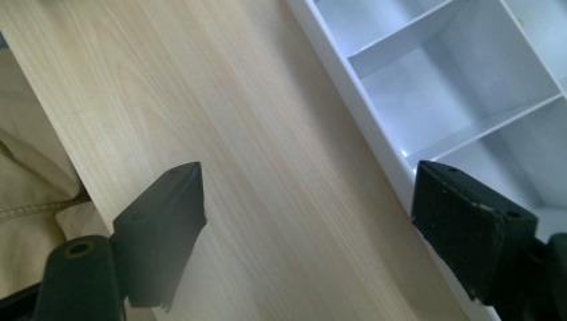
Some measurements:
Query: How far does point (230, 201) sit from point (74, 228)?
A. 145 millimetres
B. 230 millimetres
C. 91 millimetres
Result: B.
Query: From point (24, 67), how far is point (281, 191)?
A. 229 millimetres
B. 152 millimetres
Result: A.
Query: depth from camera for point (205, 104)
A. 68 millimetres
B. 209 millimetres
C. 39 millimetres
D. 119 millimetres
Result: B.
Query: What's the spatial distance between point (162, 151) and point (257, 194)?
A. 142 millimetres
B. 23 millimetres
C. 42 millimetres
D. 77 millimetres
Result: D.
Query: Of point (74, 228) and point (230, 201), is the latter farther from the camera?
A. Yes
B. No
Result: B.
